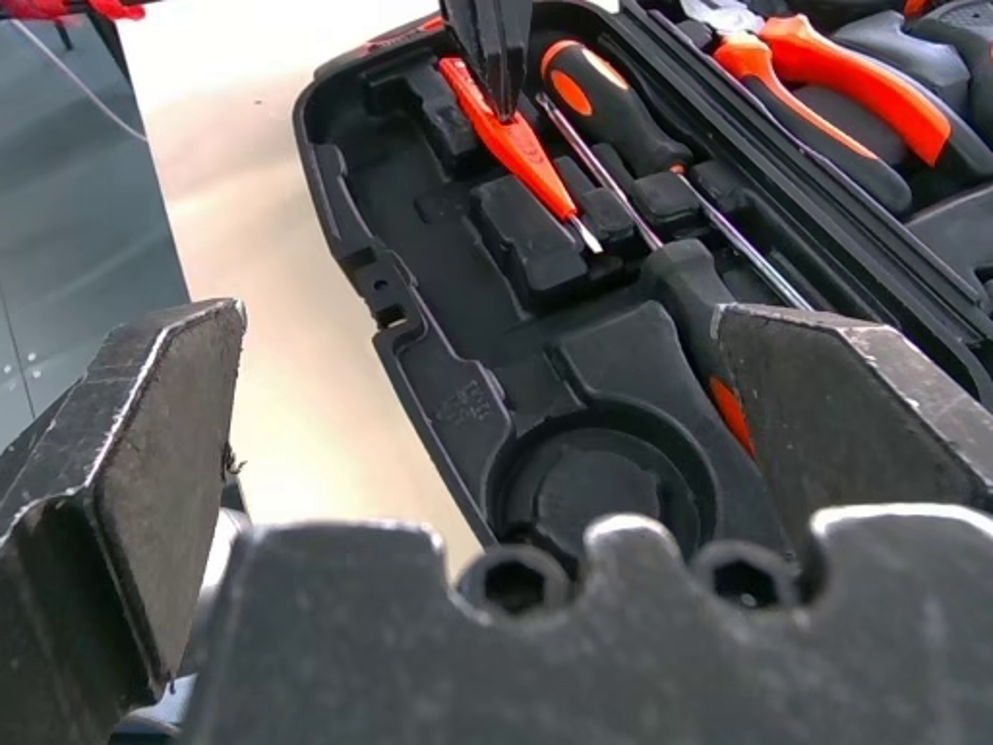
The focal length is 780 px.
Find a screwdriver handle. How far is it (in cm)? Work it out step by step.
Location: (587, 88)
Edges: (587, 134), (634, 91)
Size in pixels = sqrt((634 - 587)**2 + (134 - 91)**2) = 64 px
Real size ~ 2.2 cm
Depth = focal length * real size / size in pixels = 780 * 2.2 / 64 = 26.8 cm
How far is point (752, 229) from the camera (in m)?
0.24
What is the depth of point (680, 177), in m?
0.26
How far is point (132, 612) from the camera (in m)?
0.07
